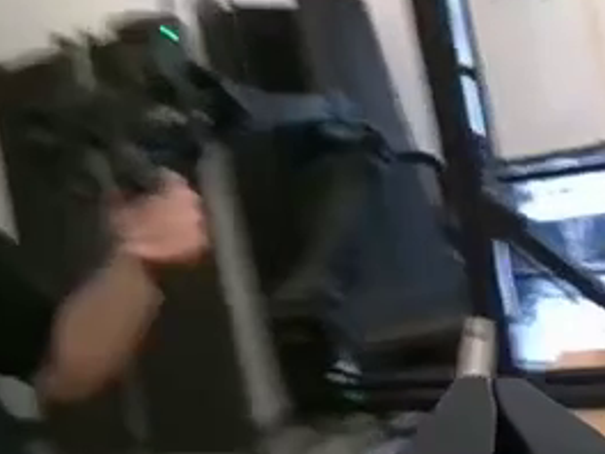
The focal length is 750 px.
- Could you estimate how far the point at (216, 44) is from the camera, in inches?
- Around 94in.
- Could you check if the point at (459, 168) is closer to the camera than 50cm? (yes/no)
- No.
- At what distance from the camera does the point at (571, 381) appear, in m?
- Estimated at 0.76m.
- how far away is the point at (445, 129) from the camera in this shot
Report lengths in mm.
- Around 741mm.
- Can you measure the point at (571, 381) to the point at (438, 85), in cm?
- ~34cm
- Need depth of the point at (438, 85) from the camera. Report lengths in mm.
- Maybe 737mm.
